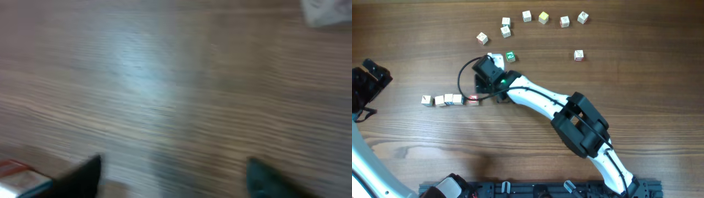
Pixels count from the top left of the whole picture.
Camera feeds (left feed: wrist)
> lateral/vertical alignment correction for the red cube at (16, 173)
Tell me briefly.
The offset is 13.2 centimeters to the left and 4.8 centimeters down.
> Would moving the gripper 1 centimeter in its pointing direction leave it still before the red cube at (16, 173)? Write 1 for yes and 0 for no.
1
